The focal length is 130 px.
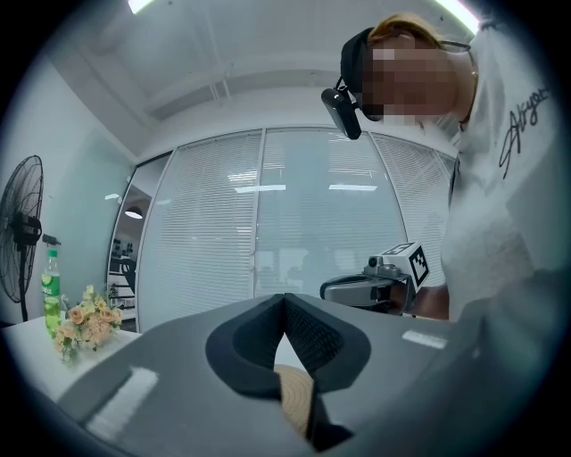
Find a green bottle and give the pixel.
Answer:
(52, 291)

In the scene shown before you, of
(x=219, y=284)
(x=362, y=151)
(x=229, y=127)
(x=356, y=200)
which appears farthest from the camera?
(x=229, y=127)

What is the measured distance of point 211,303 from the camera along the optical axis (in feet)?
2.417

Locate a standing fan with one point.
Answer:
(19,234)

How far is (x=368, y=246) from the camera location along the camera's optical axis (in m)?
0.793

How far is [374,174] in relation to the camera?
37.48 inches

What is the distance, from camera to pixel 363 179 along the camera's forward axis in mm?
941

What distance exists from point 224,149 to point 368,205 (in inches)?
54.16

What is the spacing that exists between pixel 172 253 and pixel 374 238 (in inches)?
57.89

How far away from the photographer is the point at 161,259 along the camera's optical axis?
0.844 meters

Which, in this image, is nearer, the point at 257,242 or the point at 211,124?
the point at 257,242

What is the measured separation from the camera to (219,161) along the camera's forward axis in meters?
1.101

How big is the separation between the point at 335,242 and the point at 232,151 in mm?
1194

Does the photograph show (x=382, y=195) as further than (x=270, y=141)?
No

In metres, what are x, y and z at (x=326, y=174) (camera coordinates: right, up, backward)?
(0.325, 0.412, -0.968)

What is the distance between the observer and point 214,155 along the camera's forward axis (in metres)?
1.133

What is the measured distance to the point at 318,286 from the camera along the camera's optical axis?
0.747 metres

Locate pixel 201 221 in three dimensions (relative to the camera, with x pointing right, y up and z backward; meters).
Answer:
(-0.628, 0.047, -0.918)

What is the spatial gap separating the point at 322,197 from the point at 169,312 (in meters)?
1.413

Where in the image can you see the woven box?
[295,393]
